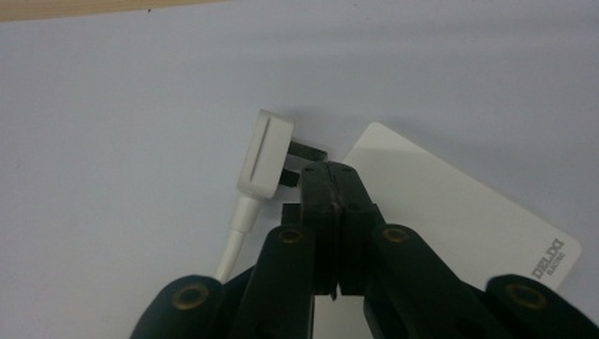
- the white plug at (263, 153) camera distance (centimeters): 12.4
- the white plug at (263, 153) / point (95, 158) distance (centimeters): 12.8
- point (368, 187) camera range (centimeters): 12.0
- point (216, 27) distance from lens (centimeters): 18.3
- camera range to point (256, 139) (centimeters): 12.5
- camera depth of point (406, 41) (centimeters): 15.2
- d(point (373, 163), point (256, 139)) (centimeters): 4.8
- point (52, 318) observed depth (centimeters): 17.4
